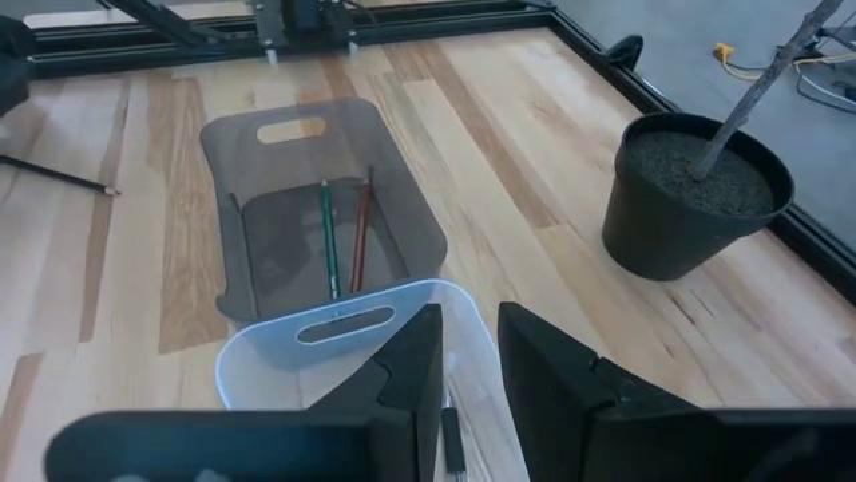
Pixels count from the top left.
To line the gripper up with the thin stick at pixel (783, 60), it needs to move 204 millimeters right.
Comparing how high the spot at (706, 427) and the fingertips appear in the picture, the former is lower.
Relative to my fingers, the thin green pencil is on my left.
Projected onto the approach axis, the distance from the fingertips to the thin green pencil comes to 306 millimeters.
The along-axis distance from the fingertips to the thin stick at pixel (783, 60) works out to 188 millimeters.
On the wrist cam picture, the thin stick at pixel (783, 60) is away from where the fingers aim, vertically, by 67 millimeters up.
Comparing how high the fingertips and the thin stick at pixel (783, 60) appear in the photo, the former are lower.
